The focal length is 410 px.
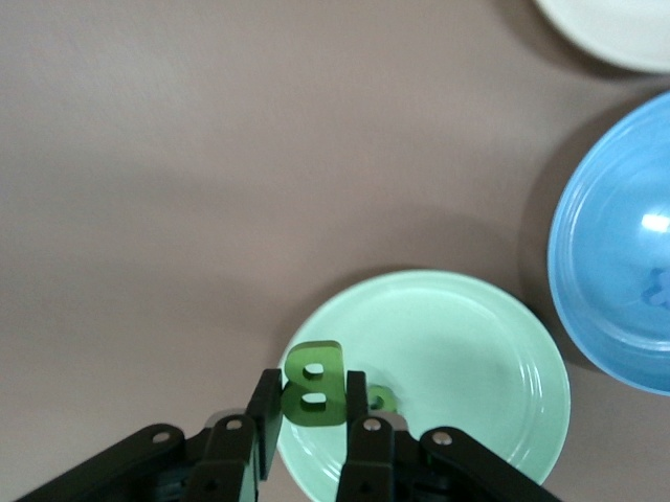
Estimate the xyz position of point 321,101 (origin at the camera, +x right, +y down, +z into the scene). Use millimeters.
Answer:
(-11, -100, 263)

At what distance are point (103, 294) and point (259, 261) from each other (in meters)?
0.117

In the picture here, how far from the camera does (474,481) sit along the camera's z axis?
3.65 inches

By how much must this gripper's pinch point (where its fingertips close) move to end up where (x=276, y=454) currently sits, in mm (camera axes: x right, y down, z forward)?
(-37, 90, 144)

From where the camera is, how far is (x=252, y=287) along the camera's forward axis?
11.26 inches

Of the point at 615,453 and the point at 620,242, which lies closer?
the point at 620,242

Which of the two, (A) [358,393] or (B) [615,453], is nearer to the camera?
(A) [358,393]

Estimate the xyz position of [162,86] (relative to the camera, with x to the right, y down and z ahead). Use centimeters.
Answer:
(-11.5, -11.1, 26.5)

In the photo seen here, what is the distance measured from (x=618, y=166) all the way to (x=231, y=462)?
0.280 m

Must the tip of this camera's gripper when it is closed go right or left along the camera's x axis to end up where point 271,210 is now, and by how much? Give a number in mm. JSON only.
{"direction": "left", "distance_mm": 35}

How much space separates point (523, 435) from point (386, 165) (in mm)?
213

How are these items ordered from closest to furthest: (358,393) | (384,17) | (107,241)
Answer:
(358,393) < (384,17) < (107,241)

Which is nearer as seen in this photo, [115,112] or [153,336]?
[115,112]

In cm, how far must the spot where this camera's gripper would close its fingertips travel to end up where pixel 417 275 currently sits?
11.7

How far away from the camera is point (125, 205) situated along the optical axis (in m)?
0.279

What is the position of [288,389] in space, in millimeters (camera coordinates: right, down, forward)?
(-19, 50, 152)

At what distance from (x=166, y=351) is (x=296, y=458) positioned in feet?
0.397

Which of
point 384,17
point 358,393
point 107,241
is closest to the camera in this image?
point 358,393

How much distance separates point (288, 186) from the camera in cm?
27.3

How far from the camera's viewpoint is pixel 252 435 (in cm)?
11.4

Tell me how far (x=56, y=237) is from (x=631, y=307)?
402 millimetres

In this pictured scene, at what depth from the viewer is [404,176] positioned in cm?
27.0

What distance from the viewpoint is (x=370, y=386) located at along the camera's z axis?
0.289 metres

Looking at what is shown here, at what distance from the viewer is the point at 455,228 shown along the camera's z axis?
275 mm

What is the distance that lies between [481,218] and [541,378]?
0.116 m

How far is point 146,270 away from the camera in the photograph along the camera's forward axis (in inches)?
11.28

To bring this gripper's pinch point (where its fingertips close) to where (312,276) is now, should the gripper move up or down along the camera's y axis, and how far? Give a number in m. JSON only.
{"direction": "up", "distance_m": 0.048}
